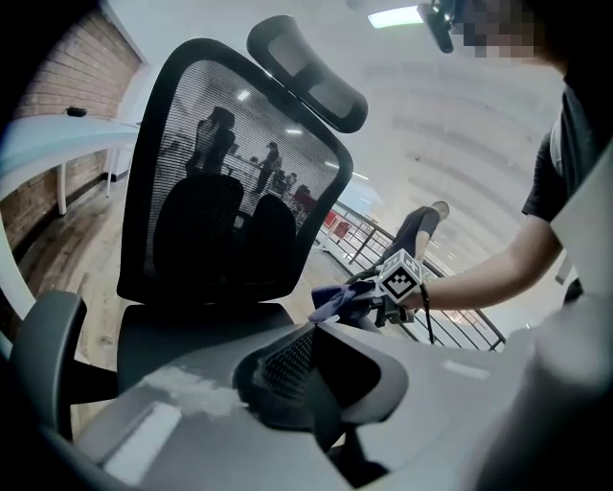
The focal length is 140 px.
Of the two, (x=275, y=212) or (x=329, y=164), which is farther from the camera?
(x=329, y=164)

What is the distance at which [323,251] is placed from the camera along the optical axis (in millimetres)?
2895

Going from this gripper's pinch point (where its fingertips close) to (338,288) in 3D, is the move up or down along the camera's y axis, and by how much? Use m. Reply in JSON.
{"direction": "down", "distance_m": 0.046}

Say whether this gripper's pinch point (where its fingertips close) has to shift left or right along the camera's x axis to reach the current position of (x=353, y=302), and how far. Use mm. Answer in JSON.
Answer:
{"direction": "right", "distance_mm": 93}

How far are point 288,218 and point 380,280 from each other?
0.836ft

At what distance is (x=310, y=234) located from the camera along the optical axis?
0.43 meters

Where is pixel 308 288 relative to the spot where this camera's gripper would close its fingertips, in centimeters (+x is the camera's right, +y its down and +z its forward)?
(-4.1, 35.3, 147.7)

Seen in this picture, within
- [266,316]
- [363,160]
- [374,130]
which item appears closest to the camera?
[266,316]

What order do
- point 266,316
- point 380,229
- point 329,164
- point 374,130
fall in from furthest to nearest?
point 374,130 → point 380,229 → point 266,316 → point 329,164

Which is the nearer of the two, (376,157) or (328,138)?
(328,138)

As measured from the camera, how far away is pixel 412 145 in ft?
9.14

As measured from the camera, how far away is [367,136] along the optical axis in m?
2.70

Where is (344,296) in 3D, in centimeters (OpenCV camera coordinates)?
(8.1, 11.2, 34.9)

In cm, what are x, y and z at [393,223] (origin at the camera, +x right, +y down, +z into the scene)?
(294.6, -100.9, 483.5)

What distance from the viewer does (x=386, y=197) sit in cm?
442.2

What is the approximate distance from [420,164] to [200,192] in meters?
4.80

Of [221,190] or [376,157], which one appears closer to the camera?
[221,190]

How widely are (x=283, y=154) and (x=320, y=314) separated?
1.309ft

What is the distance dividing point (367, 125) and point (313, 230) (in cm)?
358.1

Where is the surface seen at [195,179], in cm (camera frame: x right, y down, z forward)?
(-19.3, -12.0, 19.0)

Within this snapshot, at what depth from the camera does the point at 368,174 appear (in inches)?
144.30

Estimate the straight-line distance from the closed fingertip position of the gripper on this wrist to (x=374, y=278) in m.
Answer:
0.27

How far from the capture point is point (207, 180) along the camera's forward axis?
8.02 inches

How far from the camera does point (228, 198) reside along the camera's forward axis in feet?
0.80

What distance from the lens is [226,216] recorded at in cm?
25.3

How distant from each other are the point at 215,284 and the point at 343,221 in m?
2.45

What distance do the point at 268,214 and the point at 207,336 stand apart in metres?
0.33
